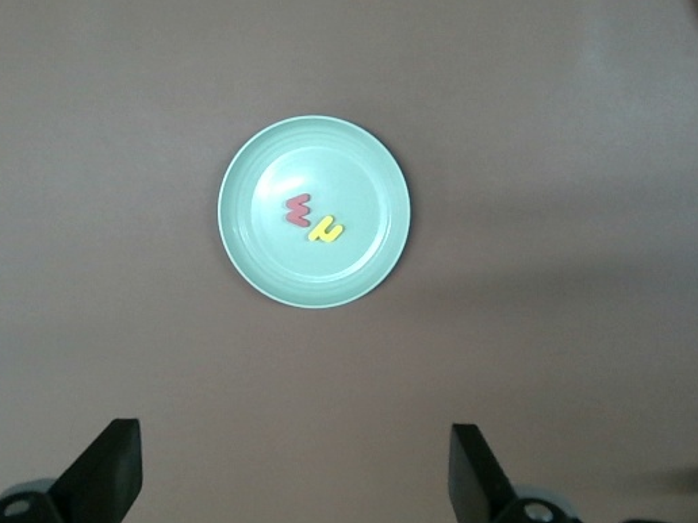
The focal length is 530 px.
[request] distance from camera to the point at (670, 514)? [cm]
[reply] 61.6 cm.
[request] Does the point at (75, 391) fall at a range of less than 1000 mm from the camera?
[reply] Yes.
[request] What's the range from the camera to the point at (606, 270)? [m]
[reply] 0.574 m.
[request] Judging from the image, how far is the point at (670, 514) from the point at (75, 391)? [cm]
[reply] 70.3 cm.
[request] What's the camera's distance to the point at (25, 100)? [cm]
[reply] 55.2 cm.
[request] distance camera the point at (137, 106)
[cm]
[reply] 55.2 cm.
